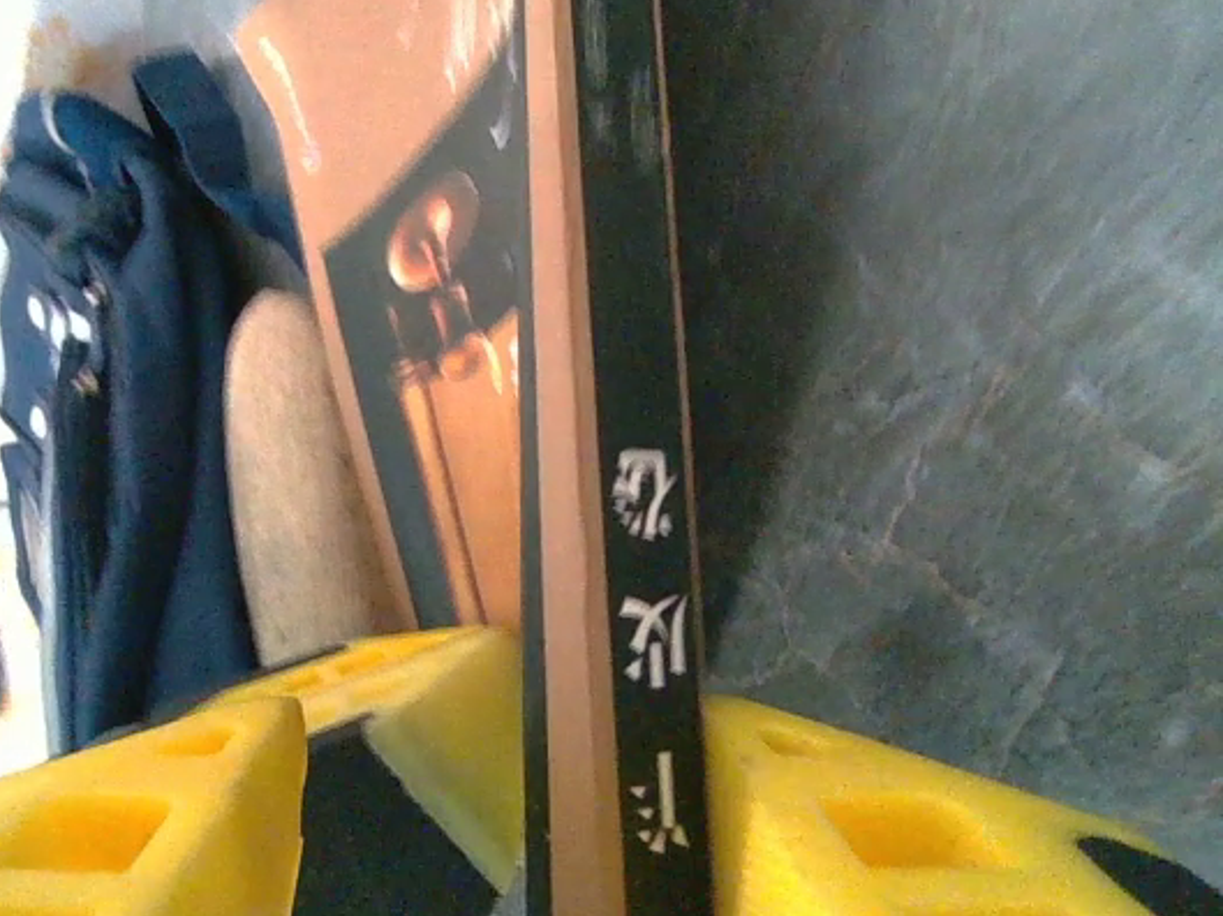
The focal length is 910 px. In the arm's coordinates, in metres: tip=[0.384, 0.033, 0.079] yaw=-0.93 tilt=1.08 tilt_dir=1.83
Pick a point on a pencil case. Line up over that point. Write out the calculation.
Pencil case: pixel (290, 479)
Spot straight below the gripper: (881, 627)
Error right in the picture ≈ -0.133 m
Error up in the picture ≈ 0.001 m
Picture right, in the arm's axes = (cos(yaw), sin(yaw)) = (cos(-0.93), sin(-0.93)) = (0.598, -0.802)
Picture up, in the arm's axes = (-sin(yaw), cos(yaw)) = (0.802, 0.598)
Move = error right · picture right + error up · picture up = -0.133 · (0.598, -0.802) + 0.001 · (0.802, 0.598) = (-0.079, 0.107) m
New position = tip + move = (0.384, 0.033) + (-0.079, 0.107) = (0.305, 0.140) m
Distance to move = √((-0.079)² + 0.107²) = 0.133 m
Lined up already (within 0.02 m)? 0.133 ≥ 0.02, so no
